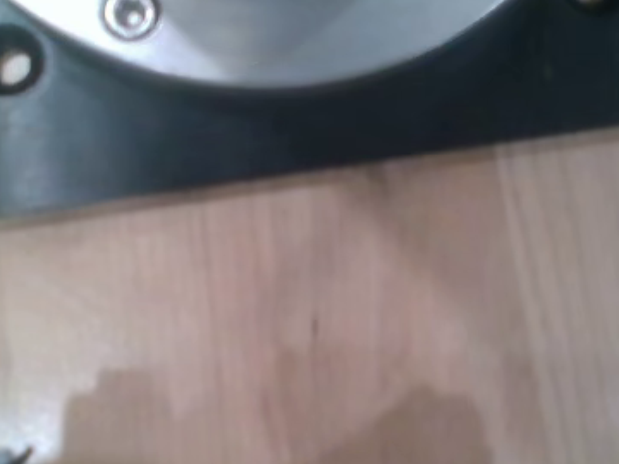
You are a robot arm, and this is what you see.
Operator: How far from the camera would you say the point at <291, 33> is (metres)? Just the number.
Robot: 0.146
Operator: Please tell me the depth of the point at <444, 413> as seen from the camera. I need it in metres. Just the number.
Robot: 0.175
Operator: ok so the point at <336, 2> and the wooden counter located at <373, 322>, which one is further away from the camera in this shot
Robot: wooden counter located at <373, 322>
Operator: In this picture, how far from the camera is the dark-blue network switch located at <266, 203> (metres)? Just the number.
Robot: no dark-blue network switch visible
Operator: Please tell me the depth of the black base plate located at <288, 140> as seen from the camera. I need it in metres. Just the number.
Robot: 0.160
